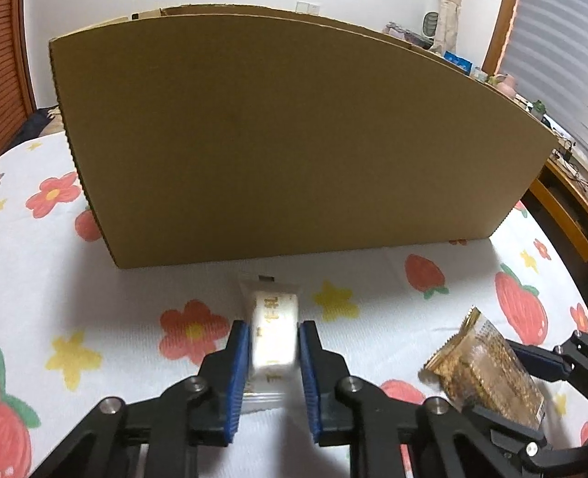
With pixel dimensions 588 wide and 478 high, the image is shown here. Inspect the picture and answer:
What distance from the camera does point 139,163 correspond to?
0.093 metres

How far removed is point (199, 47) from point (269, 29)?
0.070ft

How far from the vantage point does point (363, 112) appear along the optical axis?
100mm

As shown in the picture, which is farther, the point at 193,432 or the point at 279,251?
the point at 279,251

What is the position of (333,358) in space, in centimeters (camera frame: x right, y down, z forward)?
(1.4, 4.2, 9.2)

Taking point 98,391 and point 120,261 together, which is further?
point 120,261

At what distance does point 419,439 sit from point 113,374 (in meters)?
0.124

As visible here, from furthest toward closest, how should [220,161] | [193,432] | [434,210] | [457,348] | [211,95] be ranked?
[434,210]
[457,348]
[220,161]
[211,95]
[193,432]

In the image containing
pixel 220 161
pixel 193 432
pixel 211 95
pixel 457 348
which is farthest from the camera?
pixel 457 348

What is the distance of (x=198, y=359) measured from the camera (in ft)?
0.372

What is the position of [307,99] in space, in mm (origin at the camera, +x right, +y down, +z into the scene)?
(5, -49, 91)

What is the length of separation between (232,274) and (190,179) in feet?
0.202

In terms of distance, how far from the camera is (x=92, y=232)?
0.484 feet

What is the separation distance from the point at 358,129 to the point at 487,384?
13.8 cm

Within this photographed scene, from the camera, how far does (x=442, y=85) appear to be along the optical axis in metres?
0.094

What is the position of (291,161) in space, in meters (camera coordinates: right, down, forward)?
(-0.001, -0.031, 0.112)

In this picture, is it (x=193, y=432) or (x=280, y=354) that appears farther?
(x=280, y=354)

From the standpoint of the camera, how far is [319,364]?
8.9cm

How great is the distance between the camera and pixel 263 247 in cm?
15.2

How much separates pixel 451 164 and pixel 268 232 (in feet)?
0.352

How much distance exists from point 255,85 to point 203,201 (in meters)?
0.055

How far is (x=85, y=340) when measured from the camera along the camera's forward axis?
103mm

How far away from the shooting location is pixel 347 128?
0.343 ft
